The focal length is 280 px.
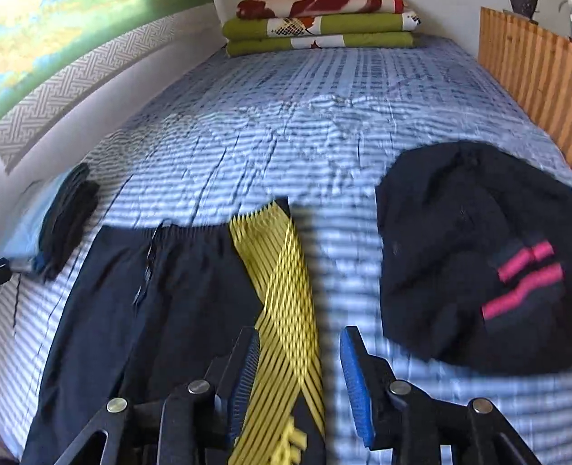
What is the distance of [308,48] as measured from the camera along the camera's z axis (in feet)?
3.46

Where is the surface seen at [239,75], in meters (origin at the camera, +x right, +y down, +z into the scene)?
(-0.178, -0.599, 0.935)

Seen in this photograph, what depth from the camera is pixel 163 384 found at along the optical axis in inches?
10.17

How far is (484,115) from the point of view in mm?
483

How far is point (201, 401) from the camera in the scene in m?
0.07

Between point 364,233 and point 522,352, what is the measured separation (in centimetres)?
23.1

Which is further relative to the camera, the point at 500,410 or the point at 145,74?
the point at 145,74

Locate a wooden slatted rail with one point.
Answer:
(569,97)

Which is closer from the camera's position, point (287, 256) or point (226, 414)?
point (226, 414)

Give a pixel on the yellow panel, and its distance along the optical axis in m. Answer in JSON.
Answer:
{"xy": [288, 292], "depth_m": 0.290}

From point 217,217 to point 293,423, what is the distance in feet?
0.99

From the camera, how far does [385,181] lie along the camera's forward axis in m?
0.36

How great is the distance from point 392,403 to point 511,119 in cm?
73.0

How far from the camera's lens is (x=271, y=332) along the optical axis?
0.900 feet

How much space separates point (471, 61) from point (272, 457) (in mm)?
1376

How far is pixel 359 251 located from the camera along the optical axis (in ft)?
1.04

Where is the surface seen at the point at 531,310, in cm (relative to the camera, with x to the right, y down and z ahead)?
(23.6, 6.8, 18.2)

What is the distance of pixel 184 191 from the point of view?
480mm

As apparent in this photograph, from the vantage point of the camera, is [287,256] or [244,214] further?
[244,214]
